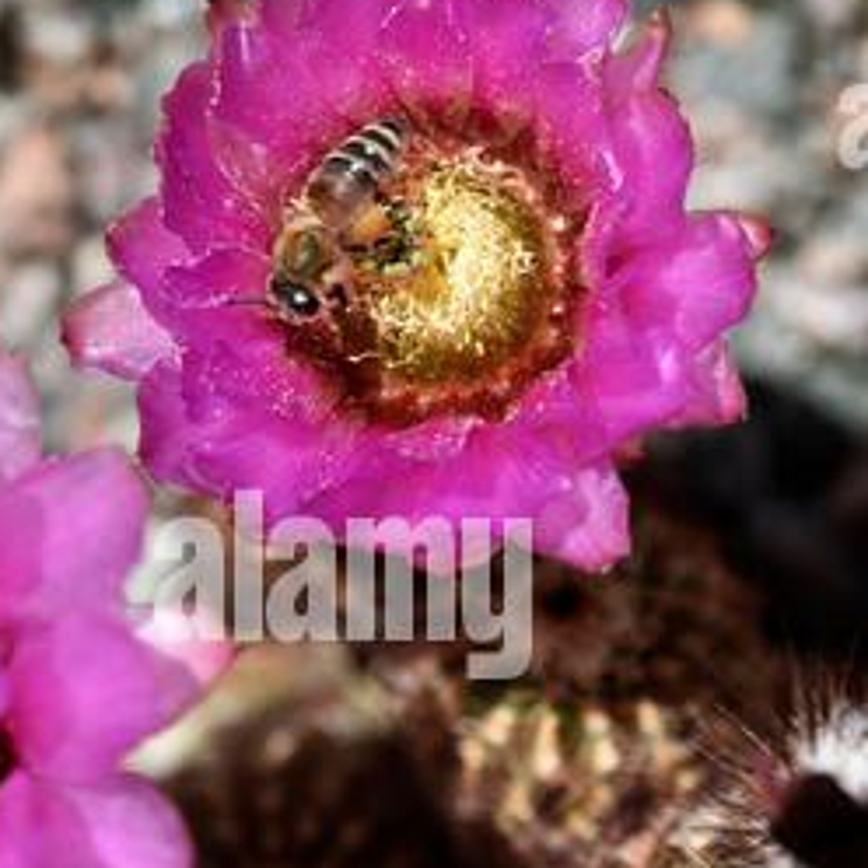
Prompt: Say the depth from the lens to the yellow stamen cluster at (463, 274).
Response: 0.248 m

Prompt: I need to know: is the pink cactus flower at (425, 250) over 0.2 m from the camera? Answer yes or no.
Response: yes

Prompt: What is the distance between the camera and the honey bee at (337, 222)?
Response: 0.240 m

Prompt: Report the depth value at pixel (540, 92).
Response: 0.240 m

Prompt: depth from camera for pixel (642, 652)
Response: 0.269 m

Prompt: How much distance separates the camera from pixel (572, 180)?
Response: 0.243 m

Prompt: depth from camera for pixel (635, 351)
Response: 0.231 m

